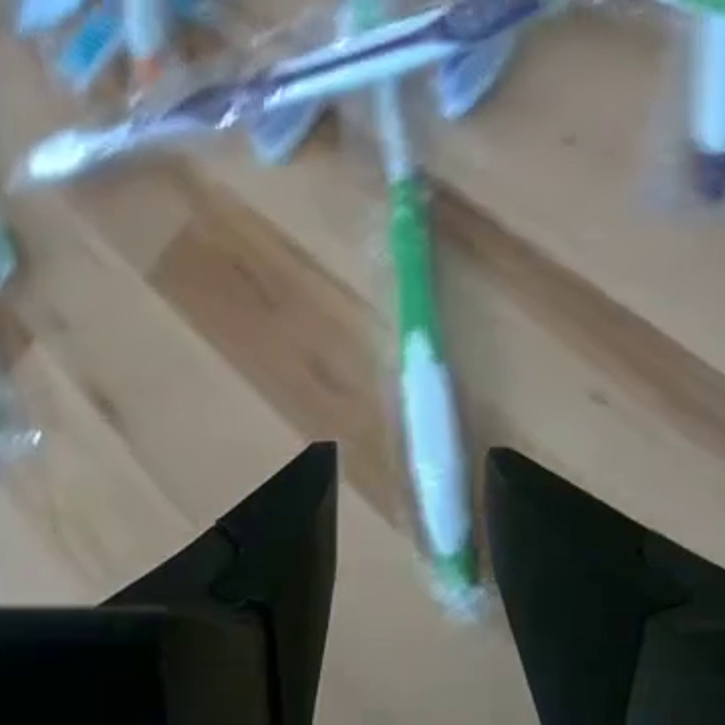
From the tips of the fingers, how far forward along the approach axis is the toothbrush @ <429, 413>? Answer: 6.7 cm
